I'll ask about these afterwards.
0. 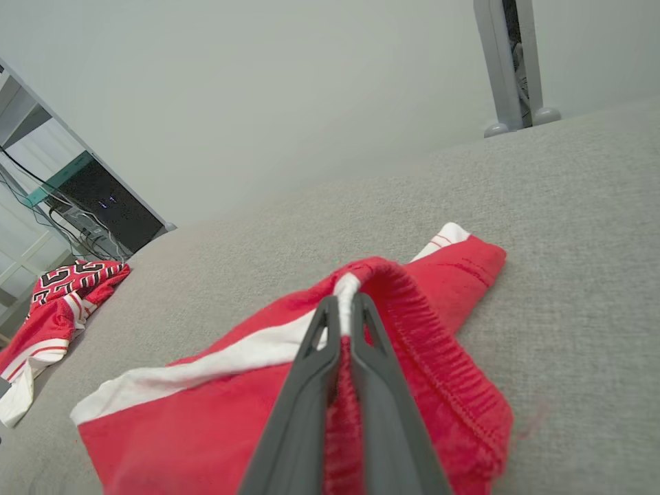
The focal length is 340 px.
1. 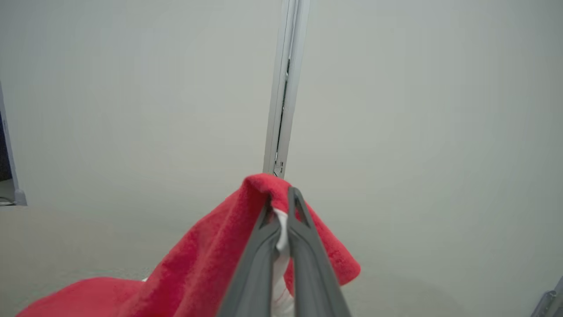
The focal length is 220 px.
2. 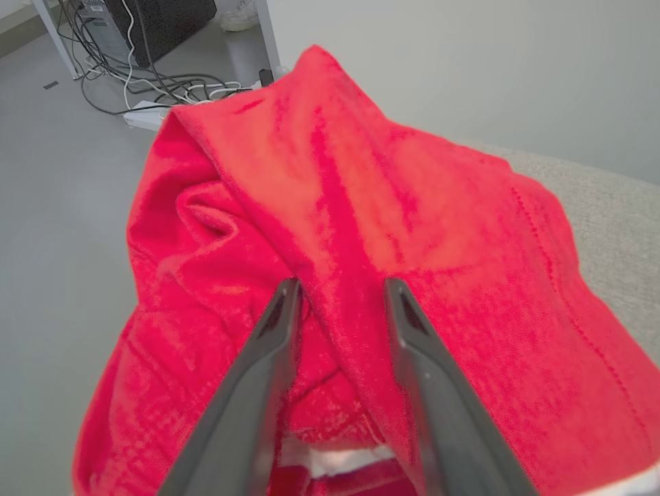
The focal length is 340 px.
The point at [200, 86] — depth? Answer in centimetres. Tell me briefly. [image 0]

It's 65.8 cm away.

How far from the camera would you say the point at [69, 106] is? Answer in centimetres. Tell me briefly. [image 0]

About 82.1 cm from the camera.

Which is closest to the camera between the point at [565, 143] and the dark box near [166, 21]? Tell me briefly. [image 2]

The point at [565, 143] is in front.

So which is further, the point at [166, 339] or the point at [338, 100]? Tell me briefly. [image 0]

I think the point at [338, 100].

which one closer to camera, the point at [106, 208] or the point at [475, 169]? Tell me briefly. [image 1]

The closer one is the point at [475, 169].

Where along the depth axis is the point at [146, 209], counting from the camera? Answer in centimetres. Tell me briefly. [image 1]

It's roughly 71.9 cm from the lens.

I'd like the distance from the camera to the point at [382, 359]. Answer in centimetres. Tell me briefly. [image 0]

The point at [382, 359] sits about 7.4 cm away.

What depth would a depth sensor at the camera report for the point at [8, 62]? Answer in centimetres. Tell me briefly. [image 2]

Looks like 133.8 cm.

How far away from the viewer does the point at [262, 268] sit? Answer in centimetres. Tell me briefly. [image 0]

The depth is 30.9 cm.

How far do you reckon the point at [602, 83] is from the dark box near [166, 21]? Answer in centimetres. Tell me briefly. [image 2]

Around 119.0 cm, point to point.

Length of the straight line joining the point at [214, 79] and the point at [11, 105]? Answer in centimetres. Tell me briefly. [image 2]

It's about 71.4 cm.

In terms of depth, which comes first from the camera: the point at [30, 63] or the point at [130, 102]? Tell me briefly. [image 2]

The point at [130, 102] is nearer the lens.

